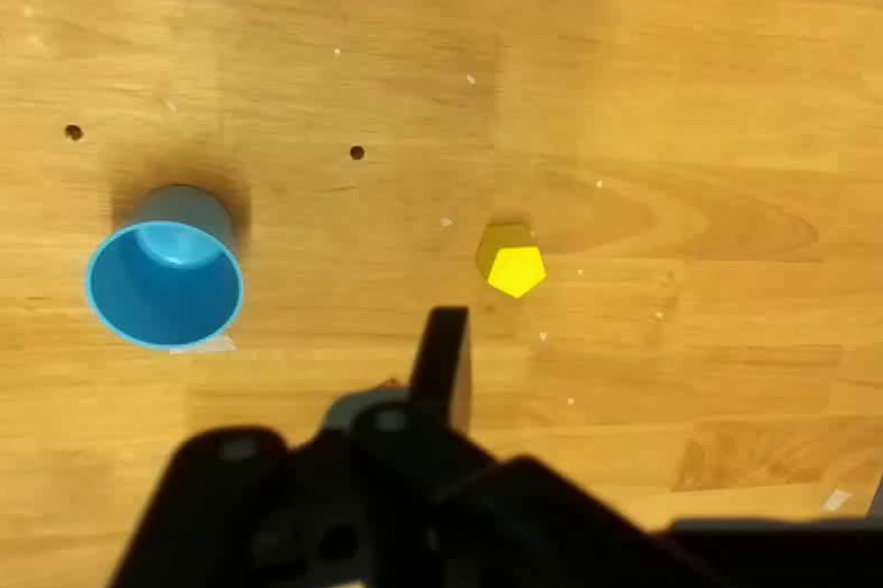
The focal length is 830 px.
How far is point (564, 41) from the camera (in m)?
0.542
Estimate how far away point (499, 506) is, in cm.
9.1
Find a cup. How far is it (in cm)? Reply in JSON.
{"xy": [165, 273], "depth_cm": 53.3}
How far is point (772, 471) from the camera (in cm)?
77.3
